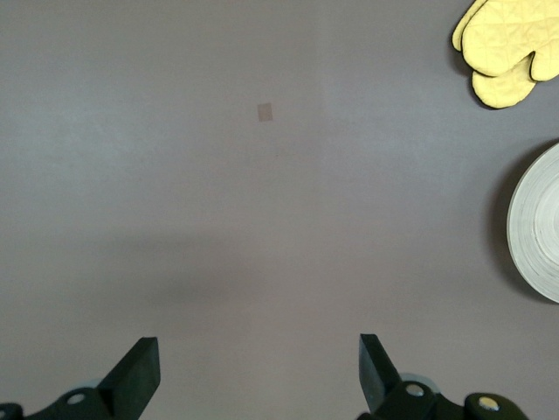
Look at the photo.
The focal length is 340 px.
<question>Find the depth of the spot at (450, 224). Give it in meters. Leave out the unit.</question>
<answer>0.594</answer>
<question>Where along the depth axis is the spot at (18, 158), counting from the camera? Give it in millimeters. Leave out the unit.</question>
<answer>606</answer>
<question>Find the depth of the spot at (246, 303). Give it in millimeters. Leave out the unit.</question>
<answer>625</answer>
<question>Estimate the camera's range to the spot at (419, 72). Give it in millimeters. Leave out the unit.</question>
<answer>564</answer>
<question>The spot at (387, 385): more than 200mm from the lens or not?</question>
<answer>No</answer>
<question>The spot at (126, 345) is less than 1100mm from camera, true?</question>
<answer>Yes</answer>
